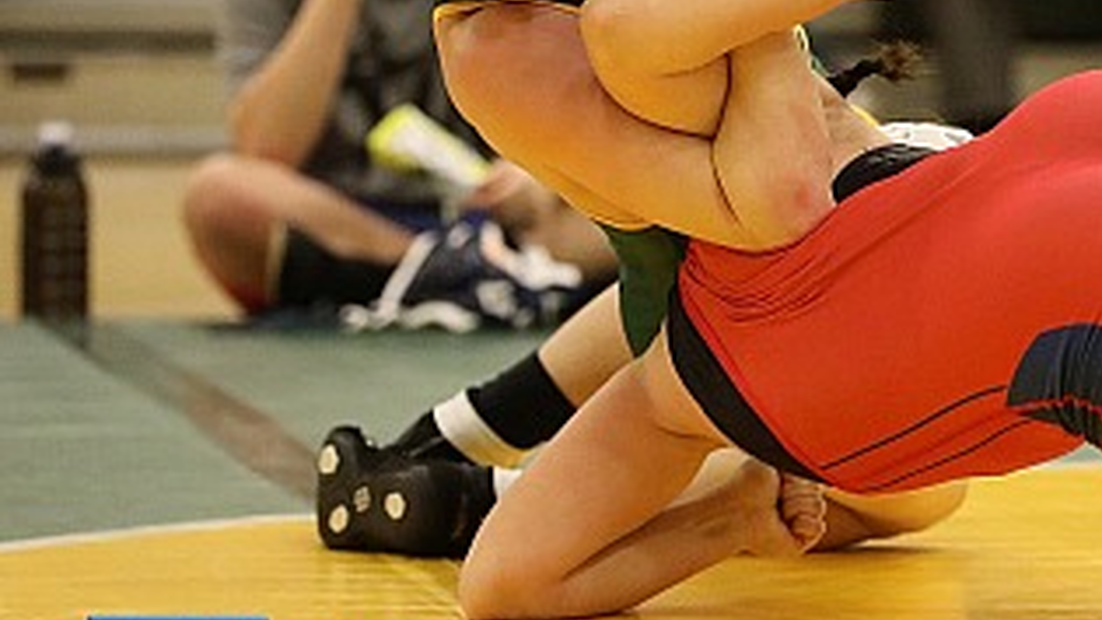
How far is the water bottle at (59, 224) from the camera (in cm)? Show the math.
Opposite edges: (55, 122), (54, 323)
Real size: about 33.2 cm
Size in pixels = sqrt((55 - 54)^2 + (323 - 122)^2) = 201 px
Focal length: about 6890 px
Depth = focal length * real size / size in pixels = 6890 * 33.2 / 201 = 1138.0 cm
